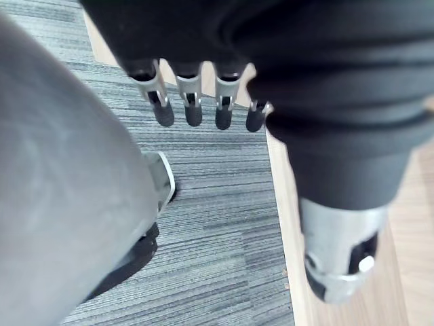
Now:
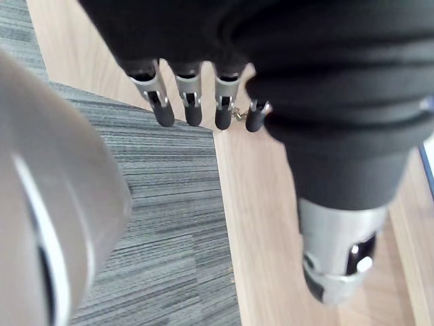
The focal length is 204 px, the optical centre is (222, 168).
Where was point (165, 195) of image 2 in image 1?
[213, 187]
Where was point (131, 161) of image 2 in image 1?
[178, 149]
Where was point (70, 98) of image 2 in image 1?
[116, 82]
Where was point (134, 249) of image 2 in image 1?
[182, 245]
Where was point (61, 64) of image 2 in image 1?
hidden
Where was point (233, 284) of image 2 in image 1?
[287, 290]
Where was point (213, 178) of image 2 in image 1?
[263, 169]
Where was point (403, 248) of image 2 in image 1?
out of view
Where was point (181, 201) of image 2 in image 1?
[229, 194]
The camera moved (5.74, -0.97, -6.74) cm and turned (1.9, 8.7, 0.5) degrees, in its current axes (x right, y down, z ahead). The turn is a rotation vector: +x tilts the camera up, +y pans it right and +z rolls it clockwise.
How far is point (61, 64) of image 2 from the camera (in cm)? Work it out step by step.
Same point in image 1: hidden, so can't triangulate
Depth ≈ 37.6 cm
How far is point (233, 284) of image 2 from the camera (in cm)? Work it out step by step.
Same point in image 1: (287, 290)
Lens distortion: small
With the camera's turn undone = (287, 290) rotated by (-1.9, -8.7, -0.5) degrees = (256, 294)
Shift in x = 256 − 233 = 23 px
Pixels from centre = 256 − 222 = 34 px
Depth = (focal length × move right − pixels from centre × move ahead) / shift = (204 × 5.74 − 34 × (-6.74)) / 23 = (1170.96 − (-229.16)) / 23 = 1400.12 / 23 = 60.9 cm
